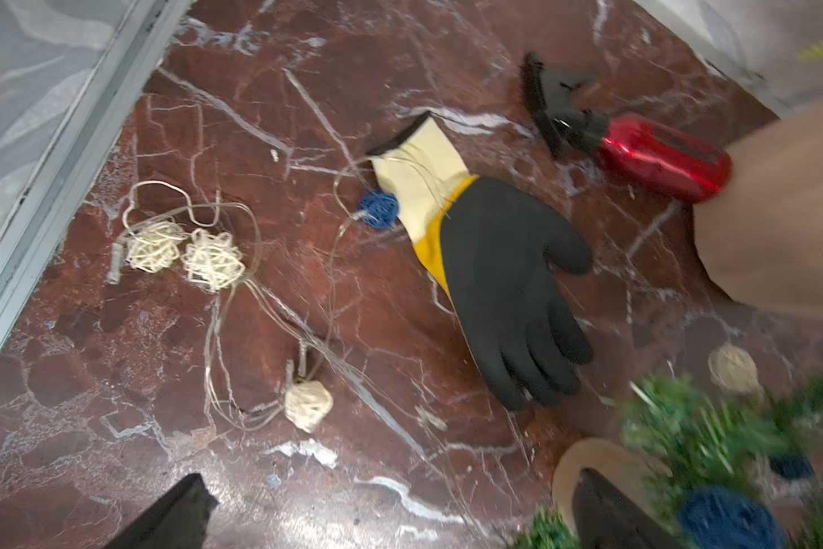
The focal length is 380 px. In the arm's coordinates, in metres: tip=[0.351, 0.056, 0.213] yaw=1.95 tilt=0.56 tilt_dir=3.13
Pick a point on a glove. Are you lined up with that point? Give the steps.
Glove: pixel (483, 233)
Spot straight below the gripper: (323, 360)
Gap right in the image ≈ 0.119 m
Gap up in the image ≈ 0.091 m
Image right, in the arm's axes = (cos(yaw), sin(yaw)) = (cos(1.95), sin(1.95)) = (-0.370, 0.929)
Image up, in the arm's axes = (-sin(yaw), cos(yaw)) = (-0.929, -0.370)
Move = gap right × image right + gap up × image up = 0.119 × (-0.370, 0.929) + 0.091 × (-0.929, -0.370) = (-0.129, 0.077) m
New position = tip + move = (0.351, 0.056) + (-0.129, 0.077) = (0.222, 0.133) m
Length of the move = √((-0.129)² + 0.077²) = 0.150 m
Lined up (within 0.02 m)? 0.150 ≥ 0.02, so no
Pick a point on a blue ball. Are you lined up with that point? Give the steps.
Blue ball: pixel (726, 521)
Spot straight below the gripper: (323, 360)
Gap right in the image ≈ 0.167 m
Gap up in the image ≈ -0.048 m
Image right, in the arm's axes = (cos(yaw), sin(yaw)) = (cos(1.95), sin(1.95)) = (-0.370, 0.929)
Image up, in the arm's axes = (-sin(yaw), cos(yaw)) = (-0.929, -0.370)
Move = gap right × image right + gap up × image up = 0.167 × (-0.370, 0.929) + (-0.048) × (-0.929, -0.370) = (-0.017, 0.173) m
New position = tip + move = (0.351, 0.056) + (-0.017, 0.173) = (0.334, 0.229) m
Length of the move = √((-0.017)² + 0.173²) = 0.174 m
Lined up (within 0.02 m)? 0.174 ≥ 0.02, so no
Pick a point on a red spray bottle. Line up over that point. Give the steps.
Red spray bottle: pixel (636, 146)
Spot straight below the gripper: (323, 360)
Gap right in the image ≈ 0.253 m
Gap up in the image ≈ 0.162 m
Image right, in the arm's axes = (cos(yaw), sin(yaw)) = (cos(1.95), sin(1.95)) = (-0.370, 0.929)
Image up, in the arm's axes = (-sin(yaw), cos(yaw)) = (-0.929, -0.370)
Move = gap right × image right + gap up × image up = 0.253 × (-0.370, 0.929) + 0.162 × (-0.929, -0.370) = (-0.244, 0.175) m
New position = tip + move = (0.351, 0.056) + (-0.244, 0.175) = (0.107, 0.231) m
Length of the move = √((-0.244)² + 0.175²) = 0.300 m
Lined up before the move (within 0.02 m)? 0.300 ≥ 0.02, so no
